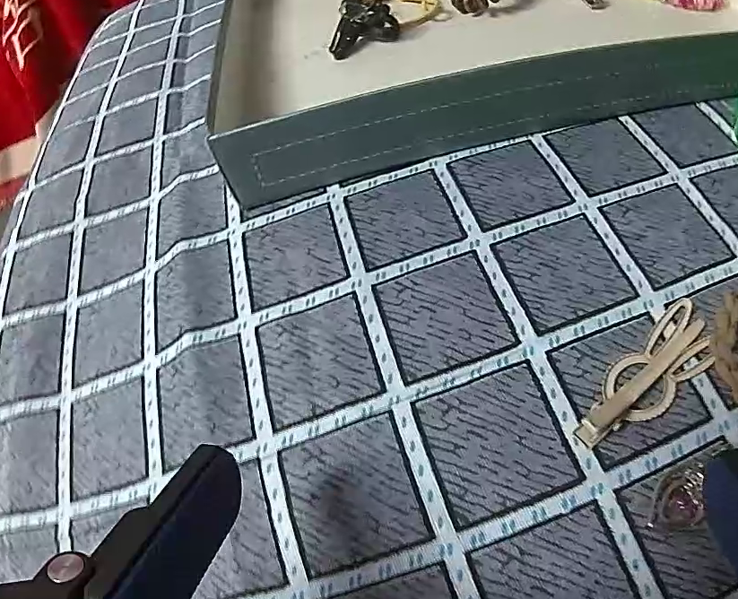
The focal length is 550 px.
**Determine whether point (268, 253) is positioned farther from the camera than point (667, 589). (Y/N)**
Y.

**So how far away from us is point (455, 215) in this picture?**
Roughly 18.1 centimeters.

**What's the depth of point (653, 421) in this frame?**
Roughly 12.6 centimeters.

